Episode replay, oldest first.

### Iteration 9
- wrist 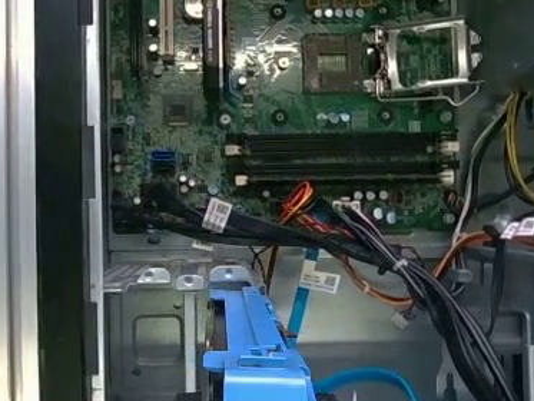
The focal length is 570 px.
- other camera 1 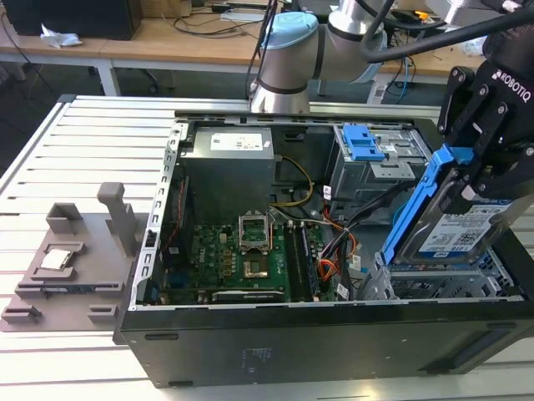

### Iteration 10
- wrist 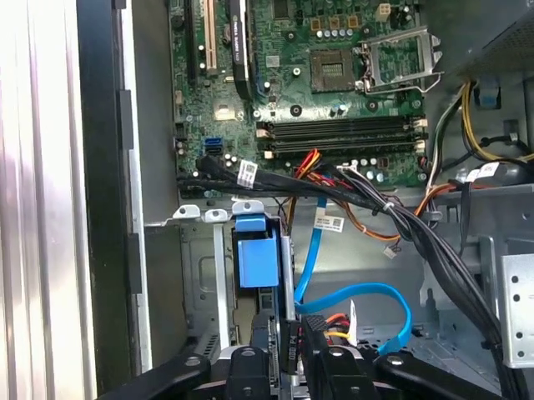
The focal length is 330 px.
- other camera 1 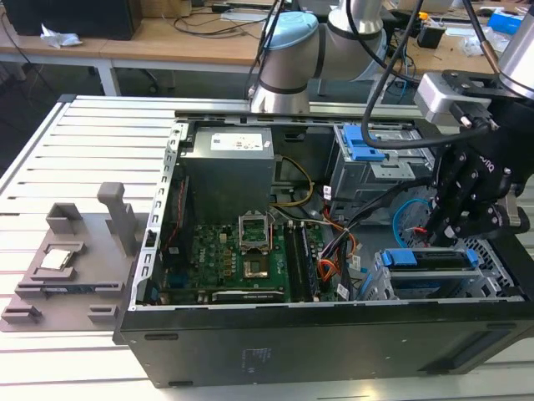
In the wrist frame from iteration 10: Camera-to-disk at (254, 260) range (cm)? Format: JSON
{"estimate_cm": 18.3}
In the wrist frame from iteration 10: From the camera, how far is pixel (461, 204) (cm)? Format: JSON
{"estimate_cm": 25.0}
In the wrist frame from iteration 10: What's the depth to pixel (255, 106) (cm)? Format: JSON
{"estimate_cm": 32.6}
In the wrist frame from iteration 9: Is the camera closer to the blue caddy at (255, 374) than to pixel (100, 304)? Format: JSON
{"estimate": true}
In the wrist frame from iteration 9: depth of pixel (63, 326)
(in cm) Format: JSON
{"estimate_cm": 23.2}
